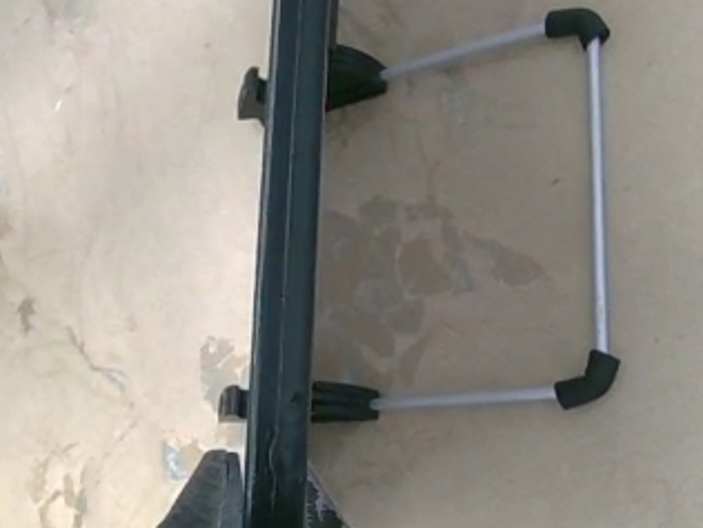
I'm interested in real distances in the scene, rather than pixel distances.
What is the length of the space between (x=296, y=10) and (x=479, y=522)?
266 mm

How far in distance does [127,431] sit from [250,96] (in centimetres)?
18.1

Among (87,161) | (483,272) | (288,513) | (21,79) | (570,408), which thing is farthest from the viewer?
(21,79)

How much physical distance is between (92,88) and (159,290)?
15.7 centimetres

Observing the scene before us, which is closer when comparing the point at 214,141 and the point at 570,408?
the point at 570,408

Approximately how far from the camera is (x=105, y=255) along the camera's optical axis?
0.489 metres

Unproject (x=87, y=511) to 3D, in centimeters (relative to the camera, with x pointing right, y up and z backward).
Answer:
(-14.0, -13.0, -44.2)

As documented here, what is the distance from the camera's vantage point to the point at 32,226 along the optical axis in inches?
21.05

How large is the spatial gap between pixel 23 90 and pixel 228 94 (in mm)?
190

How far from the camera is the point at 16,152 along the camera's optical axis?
0.565 metres

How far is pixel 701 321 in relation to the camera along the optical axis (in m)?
0.312

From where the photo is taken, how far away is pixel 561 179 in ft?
1.167

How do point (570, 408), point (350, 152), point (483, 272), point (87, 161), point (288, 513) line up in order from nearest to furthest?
point (288, 513)
point (570, 408)
point (483, 272)
point (350, 152)
point (87, 161)

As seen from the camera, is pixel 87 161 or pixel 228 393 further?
pixel 87 161

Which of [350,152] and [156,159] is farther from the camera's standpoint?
[156,159]

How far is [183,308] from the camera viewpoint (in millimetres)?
446

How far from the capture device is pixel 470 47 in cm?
39.3

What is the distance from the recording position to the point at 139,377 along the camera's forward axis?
1.475ft

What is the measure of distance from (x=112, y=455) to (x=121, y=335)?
0.065 metres

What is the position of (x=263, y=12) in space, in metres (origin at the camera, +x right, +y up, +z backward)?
(-0.047, 0.131, -0.474)

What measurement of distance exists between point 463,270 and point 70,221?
0.860 feet

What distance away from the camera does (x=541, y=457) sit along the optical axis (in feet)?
1.070

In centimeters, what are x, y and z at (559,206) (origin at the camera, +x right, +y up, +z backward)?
(8.0, 2.1, -35.3)
